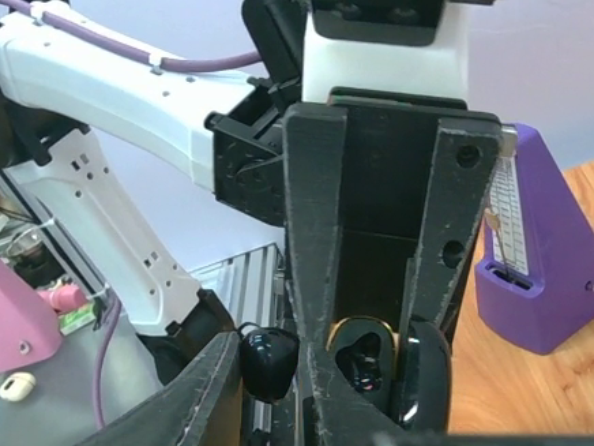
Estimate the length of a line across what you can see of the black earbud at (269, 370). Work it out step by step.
Physical size ≈ 1.8 cm
Endpoints: (269, 328), (269, 403)
Apparent size = 403 - 328 = 75 px
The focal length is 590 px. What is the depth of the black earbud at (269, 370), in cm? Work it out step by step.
Distance from the camera = focal length · physical size / apparent size = 590 · 1.8 / 75 = 14.2 cm
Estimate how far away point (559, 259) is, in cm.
51.7
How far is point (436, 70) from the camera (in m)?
0.202
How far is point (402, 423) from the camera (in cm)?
16.9
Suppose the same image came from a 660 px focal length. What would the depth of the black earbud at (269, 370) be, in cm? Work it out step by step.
Distance from the camera = focal length · physical size / apparent size = 660 · 1.8 / 75 = 15.8 cm
